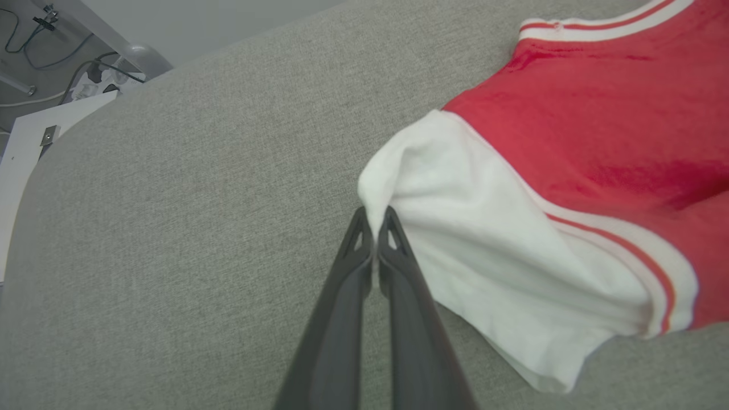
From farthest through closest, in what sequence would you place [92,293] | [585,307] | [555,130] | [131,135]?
[131,135] > [92,293] > [555,130] > [585,307]

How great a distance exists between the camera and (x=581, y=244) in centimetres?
11.3

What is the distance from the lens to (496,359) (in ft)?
0.387

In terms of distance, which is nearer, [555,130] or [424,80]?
[555,130]

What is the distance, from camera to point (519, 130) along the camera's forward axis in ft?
0.459

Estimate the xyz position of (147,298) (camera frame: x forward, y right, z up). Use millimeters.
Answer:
(152, -122, -58)

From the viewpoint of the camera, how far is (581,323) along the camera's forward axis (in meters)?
0.112

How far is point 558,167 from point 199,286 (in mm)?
194

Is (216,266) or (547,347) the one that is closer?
(547,347)

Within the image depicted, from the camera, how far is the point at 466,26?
0.178 m

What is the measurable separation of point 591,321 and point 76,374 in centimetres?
26.7

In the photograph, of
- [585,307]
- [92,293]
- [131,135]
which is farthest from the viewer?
[131,135]

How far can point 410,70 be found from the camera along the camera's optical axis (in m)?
0.171

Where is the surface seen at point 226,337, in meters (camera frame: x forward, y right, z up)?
(0.138, -0.069, -0.071)

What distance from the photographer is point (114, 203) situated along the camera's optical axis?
17.8cm

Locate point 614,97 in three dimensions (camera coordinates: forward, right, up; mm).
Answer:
(139, 128, 51)

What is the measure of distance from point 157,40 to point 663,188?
0.577m

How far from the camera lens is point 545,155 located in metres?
0.136

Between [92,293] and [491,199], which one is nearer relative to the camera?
[491,199]

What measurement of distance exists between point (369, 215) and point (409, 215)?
2.2 centimetres

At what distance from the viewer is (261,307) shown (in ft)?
0.456

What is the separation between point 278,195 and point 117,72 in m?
0.860

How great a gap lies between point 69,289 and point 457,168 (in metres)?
0.242
